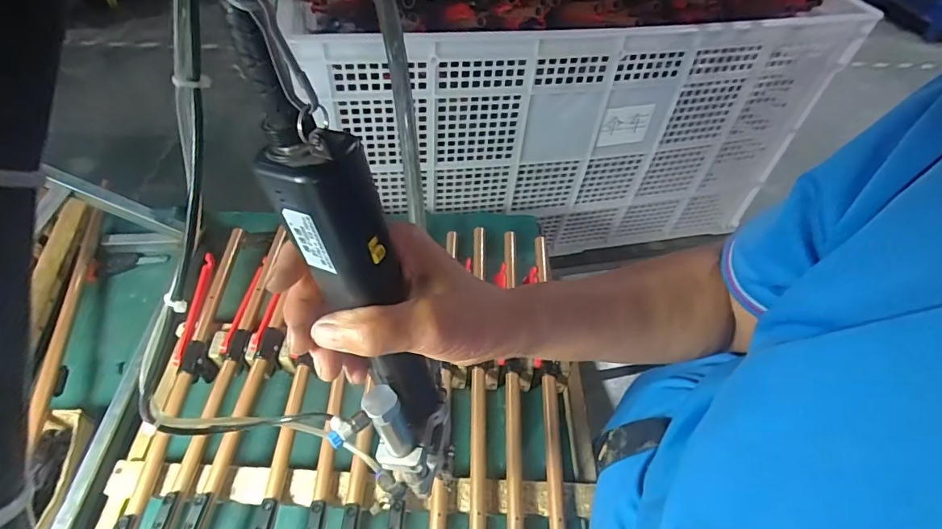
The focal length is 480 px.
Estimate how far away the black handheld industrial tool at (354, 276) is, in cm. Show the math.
Opposite edges: (314, 127), (416, 495)
True size across the line of sight ≈ 19.9 cm
Size in the image = √((416 − 314)² + (495 − 127)²) = 382 px
Distance = focal length × true size ÷ size in the image = 480 × 19.9 ÷ 382 = 25.0 cm
